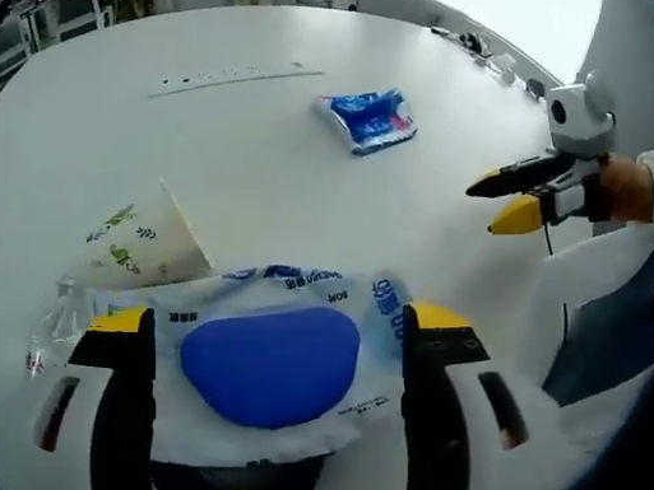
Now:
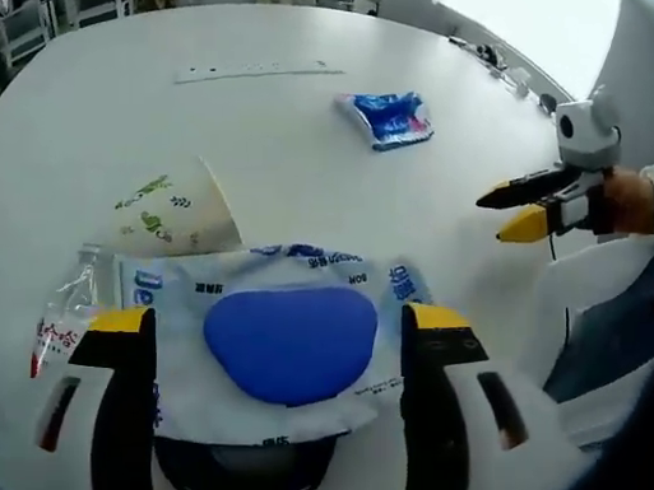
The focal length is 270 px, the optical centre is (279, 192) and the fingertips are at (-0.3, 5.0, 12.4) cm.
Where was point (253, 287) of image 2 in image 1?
[228, 313]
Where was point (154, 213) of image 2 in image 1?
[122, 245]
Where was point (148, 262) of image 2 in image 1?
[120, 295]
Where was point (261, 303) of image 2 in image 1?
[238, 328]
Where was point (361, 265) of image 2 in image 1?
[341, 282]
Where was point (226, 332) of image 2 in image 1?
[203, 360]
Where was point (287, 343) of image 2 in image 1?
[265, 368]
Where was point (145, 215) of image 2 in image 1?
[114, 248]
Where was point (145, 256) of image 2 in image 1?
[117, 288]
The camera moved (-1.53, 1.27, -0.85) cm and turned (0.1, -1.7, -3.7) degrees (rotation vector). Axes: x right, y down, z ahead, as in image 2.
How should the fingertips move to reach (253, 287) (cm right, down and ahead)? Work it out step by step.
Same point in image 1: (228, 313)
Lens distortion: too large to triangulate
Depth by eye: about 15.7 cm
Right of the camera: about -1.6 cm
Down from the camera: about 5.8 cm
Offset = (right, down, depth) - fingertips = (-1.6, 5.8, 15.7) - (-0.3, 5.0, 12.4) = (-1.3, 0.8, 3.3) cm
Between the fingers? no
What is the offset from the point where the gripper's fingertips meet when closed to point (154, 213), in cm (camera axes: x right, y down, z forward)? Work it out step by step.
Same point in image 1: (122, 245)
Lens distortion: too large to triangulate
Depth by eye: about 14.5 cm
Right of the camera: about -7.3 cm
Down from the camera: about 1.2 cm
Offset = (right, down, depth) - fingertips = (-7.3, 1.2, 14.5) - (-0.3, 5.0, 12.4) = (-7.0, -3.8, 2.1) cm
Between the fingers? no
